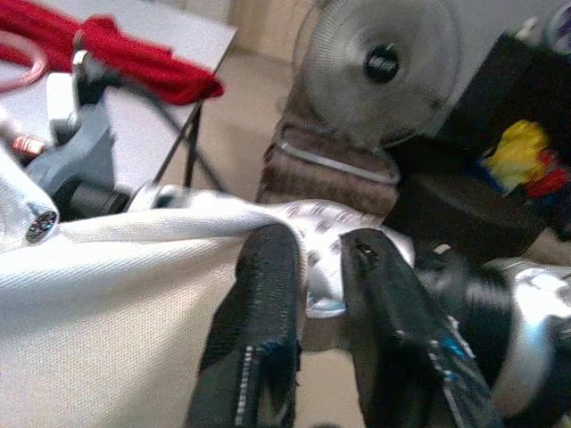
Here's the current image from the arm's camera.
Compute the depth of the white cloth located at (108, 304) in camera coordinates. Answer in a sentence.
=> The estimated depth of the white cloth located at (108, 304) from the camera is 10.0 cm.
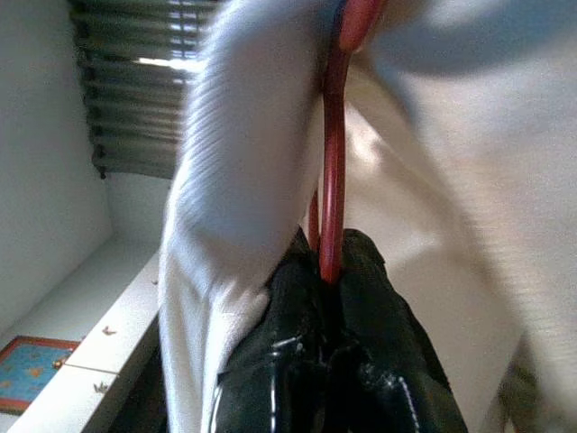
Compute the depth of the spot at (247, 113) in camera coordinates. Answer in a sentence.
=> The estimated depth of the spot at (247, 113) from the camera is 6.6 cm.
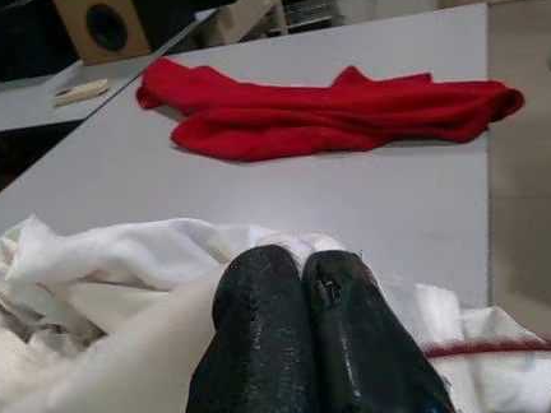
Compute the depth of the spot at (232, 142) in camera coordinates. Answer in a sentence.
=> The estimated depth of the spot at (232, 142) from the camera is 70.1 cm.
